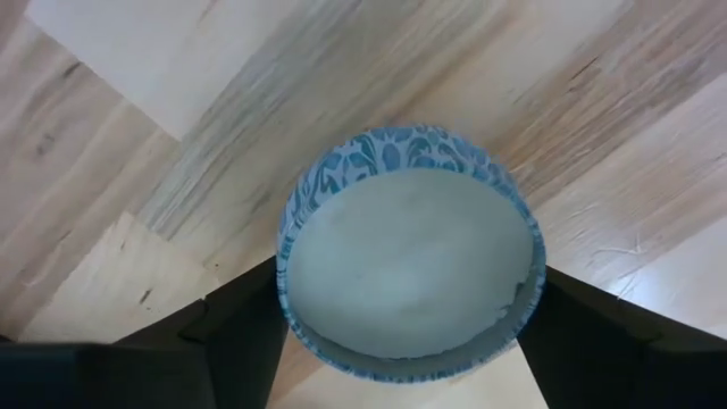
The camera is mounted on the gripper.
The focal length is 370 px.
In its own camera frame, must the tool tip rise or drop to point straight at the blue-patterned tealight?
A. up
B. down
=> A. up
